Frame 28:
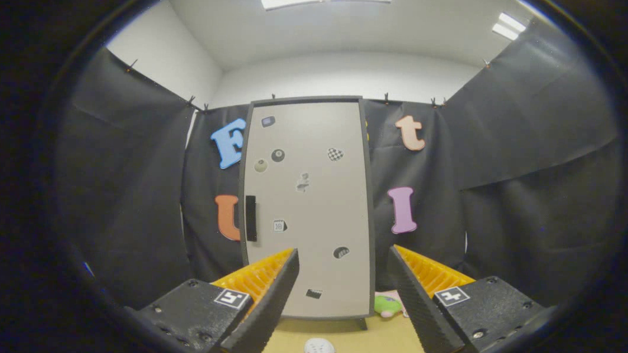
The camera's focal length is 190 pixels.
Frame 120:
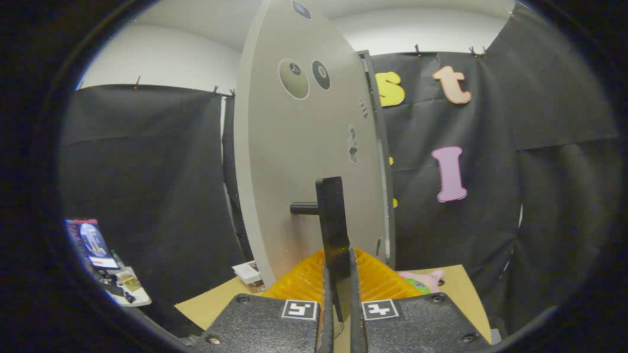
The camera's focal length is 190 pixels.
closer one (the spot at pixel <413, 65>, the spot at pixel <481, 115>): the spot at pixel <481, 115>
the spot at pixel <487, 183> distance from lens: 24.6 in
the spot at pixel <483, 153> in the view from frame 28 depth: 25.6 in
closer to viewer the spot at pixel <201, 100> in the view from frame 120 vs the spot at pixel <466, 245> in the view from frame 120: the spot at pixel <466, 245> in the view from frame 120
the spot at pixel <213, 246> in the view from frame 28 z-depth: 42.4 in
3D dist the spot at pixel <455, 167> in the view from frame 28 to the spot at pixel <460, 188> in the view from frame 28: 5.9 in
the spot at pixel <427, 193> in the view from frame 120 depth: 32.6 in
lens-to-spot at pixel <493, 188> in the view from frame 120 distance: 23.8 in
